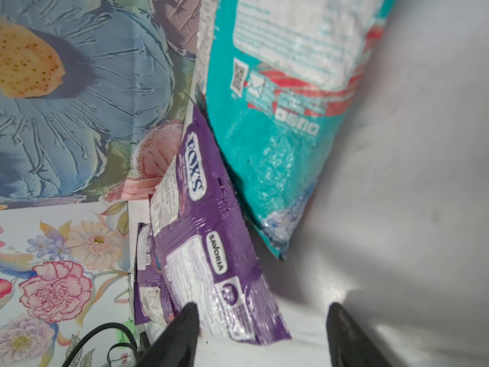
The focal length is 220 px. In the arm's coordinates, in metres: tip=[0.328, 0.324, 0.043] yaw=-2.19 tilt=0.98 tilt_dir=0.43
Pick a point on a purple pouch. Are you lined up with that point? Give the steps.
Purple pouch: at (206, 254)
Going straight down, the gripper lands at: (304, 293)
Error right in the image ≈ -0.049 m
Error up in the image ≈ 0.013 m
Image right, in the arm's axes = (cos(yaw), sin(yaw)) = (cos(-2.19), sin(-2.19)) = (-0.580, -0.814)
Image up, in the arm's axes = (-sin(yaw), cos(yaw)) = (0.814, -0.580)
Move = error right · image right + error up · image up = -0.049 · (-0.580, -0.814) + 0.013 · (0.814, -0.580) = (0.039, 0.032) m
Goal = tip + move = (0.328, 0.324) + (0.039, 0.032) = (0.367, 0.356) m
Distance to move = √(0.039² + 0.032²) = 0.050 m
Lined up (within 0.02 m)? 0.050 ≥ 0.02, so no
